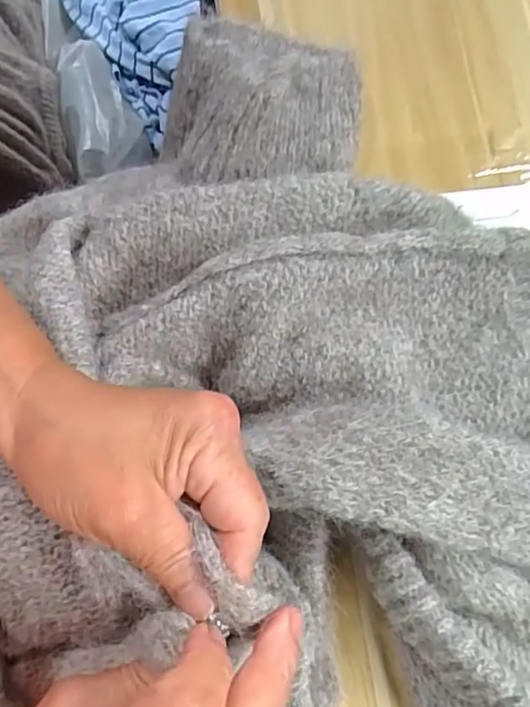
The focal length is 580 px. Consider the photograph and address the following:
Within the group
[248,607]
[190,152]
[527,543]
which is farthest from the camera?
[190,152]

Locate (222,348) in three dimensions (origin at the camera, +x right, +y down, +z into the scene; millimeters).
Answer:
(-23, -1, 293)

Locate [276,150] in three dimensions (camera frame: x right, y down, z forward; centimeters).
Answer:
(0.5, -11.4, 34.4)

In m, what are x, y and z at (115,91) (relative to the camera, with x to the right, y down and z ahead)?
(-0.282, -0.480, 1.090)

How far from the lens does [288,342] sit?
0.284m

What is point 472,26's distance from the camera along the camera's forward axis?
400 millimetres

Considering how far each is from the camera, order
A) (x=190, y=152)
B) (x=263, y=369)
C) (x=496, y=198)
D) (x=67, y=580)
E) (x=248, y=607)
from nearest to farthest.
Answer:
(x=248, y=607) < (x=67, y=580) < (x=263, y=369) < (x=190, y=152) < (x=496, y=198)

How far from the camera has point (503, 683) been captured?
22.9 cm

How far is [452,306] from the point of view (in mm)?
308

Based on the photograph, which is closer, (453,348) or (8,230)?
(453,348)

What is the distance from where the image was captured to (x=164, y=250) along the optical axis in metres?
0.307

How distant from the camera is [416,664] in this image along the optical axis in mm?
275

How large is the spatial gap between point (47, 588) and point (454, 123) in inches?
13.82

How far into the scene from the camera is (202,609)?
192 mm

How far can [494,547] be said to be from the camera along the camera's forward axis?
0.243 metres

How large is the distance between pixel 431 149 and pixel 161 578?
1.000 ft

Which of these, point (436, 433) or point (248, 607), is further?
point (436, 433)

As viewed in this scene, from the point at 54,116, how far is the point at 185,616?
0.927 meters

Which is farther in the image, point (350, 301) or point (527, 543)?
point (350, 301)

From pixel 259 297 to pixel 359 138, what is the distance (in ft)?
0.459

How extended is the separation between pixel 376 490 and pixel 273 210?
152 mm

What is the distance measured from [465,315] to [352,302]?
0.061 meters

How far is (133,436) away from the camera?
18.1 centimetres
